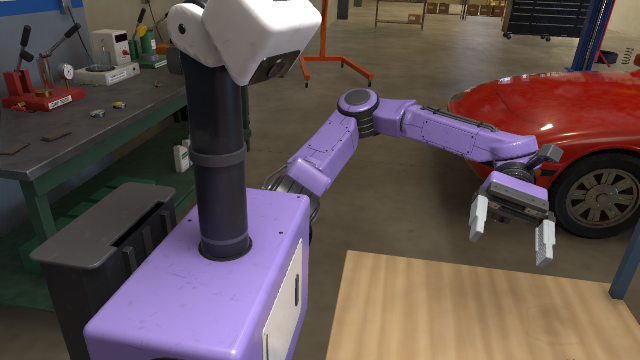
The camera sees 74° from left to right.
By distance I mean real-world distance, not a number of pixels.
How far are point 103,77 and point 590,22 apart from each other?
25.479 ft

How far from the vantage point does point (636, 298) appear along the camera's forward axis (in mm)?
2281

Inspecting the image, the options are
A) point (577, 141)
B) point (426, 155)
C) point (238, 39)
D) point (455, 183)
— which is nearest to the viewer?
point (238, 39)

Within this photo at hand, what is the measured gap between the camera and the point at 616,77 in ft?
10.874

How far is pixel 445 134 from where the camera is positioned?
840 millimetres

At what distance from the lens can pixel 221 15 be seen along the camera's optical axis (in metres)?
0.369

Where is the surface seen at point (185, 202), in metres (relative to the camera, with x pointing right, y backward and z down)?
(-0.841, -2.681, 0.141)

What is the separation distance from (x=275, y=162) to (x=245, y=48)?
10.976ft

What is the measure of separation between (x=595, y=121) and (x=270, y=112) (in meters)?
3.273

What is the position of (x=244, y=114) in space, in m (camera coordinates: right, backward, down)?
(-0.656, -3.726, -0.569)

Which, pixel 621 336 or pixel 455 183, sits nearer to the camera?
pixel 621 336

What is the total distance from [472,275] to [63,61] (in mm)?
2620

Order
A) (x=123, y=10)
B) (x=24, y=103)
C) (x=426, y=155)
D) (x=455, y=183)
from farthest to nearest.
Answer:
1. (x=426, y=155)
2. (x=455, y=183)
3. (x=123, y=10)
4. (x=24, y=103)

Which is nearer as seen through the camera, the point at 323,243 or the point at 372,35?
the point at 323,243

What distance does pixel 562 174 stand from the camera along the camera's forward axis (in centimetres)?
262.6

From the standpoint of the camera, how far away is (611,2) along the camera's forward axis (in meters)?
7.018

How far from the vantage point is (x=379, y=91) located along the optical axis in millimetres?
5946

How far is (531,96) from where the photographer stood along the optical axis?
3.139m

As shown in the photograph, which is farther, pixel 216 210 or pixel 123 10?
pixel 123 10

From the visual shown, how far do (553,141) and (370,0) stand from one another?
22099 mm

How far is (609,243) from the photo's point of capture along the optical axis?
2.743 metres

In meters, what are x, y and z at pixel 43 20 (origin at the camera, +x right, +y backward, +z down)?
(-1.545, -2.395, -0.891)

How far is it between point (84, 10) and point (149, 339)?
2.905m
